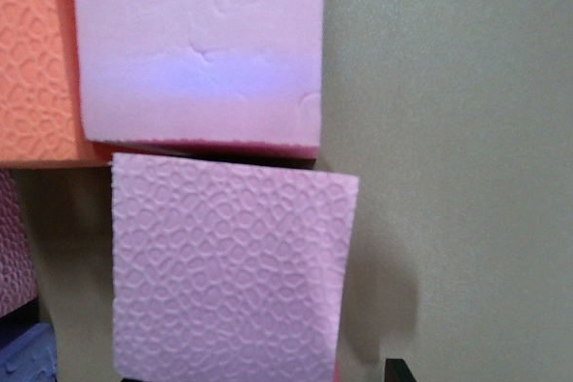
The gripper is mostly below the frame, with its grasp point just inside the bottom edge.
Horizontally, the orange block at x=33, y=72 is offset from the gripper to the left.
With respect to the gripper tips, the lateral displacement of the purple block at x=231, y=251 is 0.6 cm left.
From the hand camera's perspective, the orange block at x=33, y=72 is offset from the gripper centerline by 10.7 cm up.
